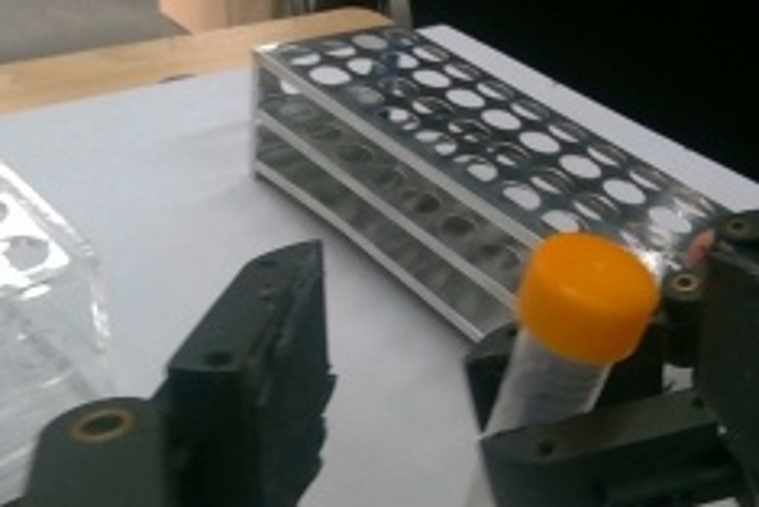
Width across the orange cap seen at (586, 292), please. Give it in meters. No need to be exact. Just about 0.02 m.
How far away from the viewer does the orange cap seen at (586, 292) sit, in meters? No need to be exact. Maybe 0.11 m.
